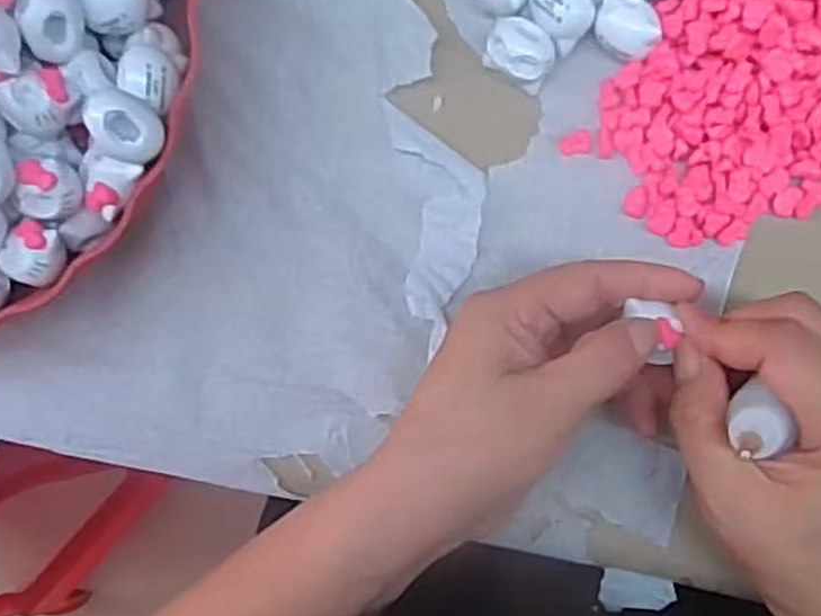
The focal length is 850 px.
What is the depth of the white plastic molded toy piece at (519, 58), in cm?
31.8
